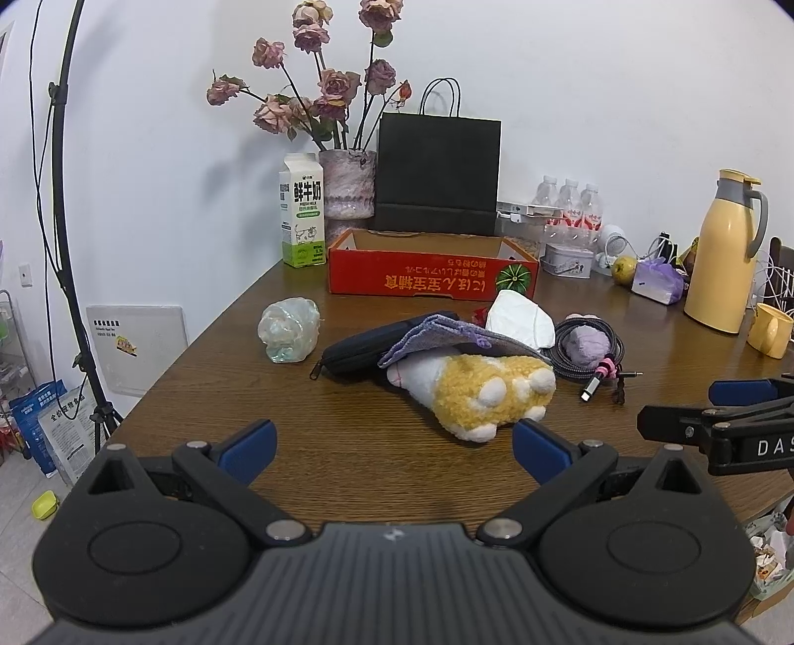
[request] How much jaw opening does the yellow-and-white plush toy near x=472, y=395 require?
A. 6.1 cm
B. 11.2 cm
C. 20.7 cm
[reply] A. 6.1 cm
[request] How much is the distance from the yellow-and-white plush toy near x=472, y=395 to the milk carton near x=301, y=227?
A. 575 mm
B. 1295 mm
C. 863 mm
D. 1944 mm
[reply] A. 575 mm
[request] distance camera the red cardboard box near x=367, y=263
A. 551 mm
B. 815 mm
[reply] A. 551 mm
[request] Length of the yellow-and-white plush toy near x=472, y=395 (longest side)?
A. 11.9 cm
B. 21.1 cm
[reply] A. 11.9 cm
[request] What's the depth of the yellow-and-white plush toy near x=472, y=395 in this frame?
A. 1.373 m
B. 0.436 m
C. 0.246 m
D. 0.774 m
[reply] C. 0.246 m
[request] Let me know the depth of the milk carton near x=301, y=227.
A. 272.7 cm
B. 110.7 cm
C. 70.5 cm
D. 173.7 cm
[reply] C. 70.5 cm
